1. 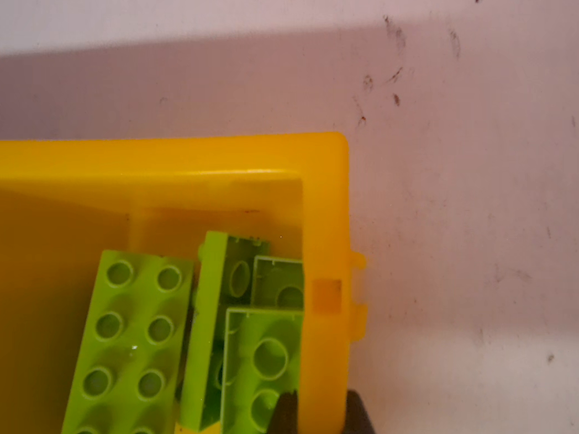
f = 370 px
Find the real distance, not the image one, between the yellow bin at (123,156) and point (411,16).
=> ~133 millimeters
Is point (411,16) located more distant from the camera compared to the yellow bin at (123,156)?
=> yes
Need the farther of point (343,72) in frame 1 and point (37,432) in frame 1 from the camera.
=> point (343,72) in frame 1
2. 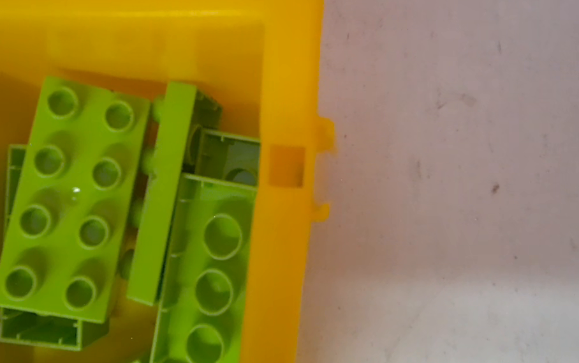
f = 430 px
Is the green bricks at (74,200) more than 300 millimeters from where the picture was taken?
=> no
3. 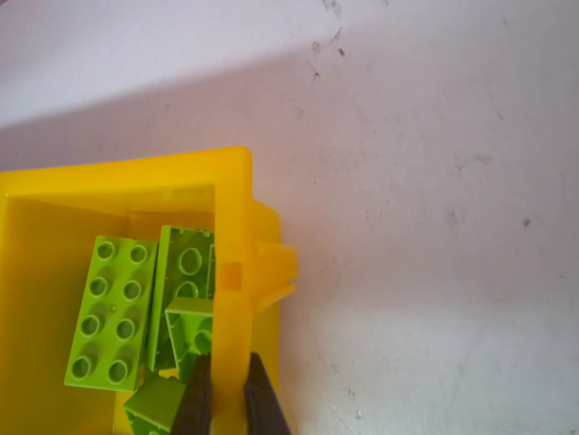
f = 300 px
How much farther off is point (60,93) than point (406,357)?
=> ~64 millimeters
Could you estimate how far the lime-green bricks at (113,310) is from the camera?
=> ~127 millimeters
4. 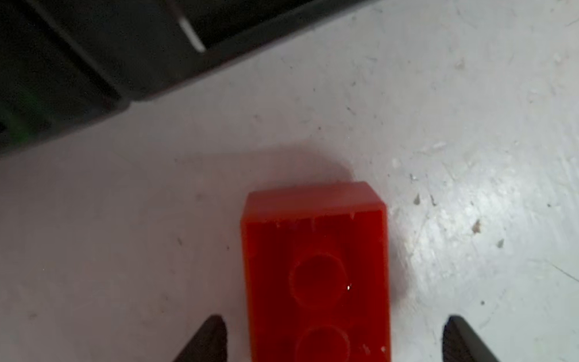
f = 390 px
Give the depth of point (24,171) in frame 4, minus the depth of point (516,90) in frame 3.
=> -51 millimeters
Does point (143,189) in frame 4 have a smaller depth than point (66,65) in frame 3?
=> yes
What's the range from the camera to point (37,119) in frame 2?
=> ~115 millimeters
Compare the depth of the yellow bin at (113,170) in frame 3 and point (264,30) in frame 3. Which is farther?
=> point (264,30) in frame 3
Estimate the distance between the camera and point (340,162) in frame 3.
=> ~165 millimeters
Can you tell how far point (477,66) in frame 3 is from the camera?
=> ~157 millimeters
